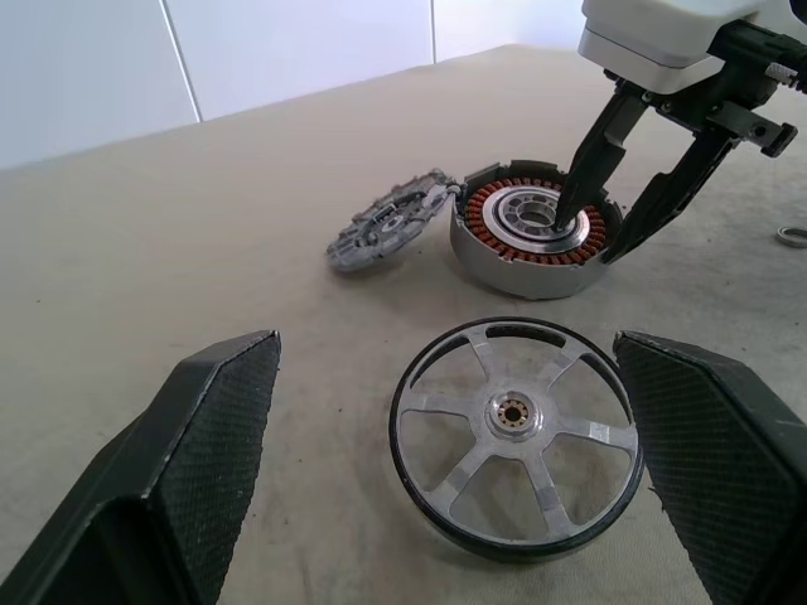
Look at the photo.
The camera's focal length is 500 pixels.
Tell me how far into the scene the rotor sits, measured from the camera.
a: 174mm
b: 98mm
a
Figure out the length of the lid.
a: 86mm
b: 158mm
a
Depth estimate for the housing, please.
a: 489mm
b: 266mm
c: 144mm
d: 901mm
b
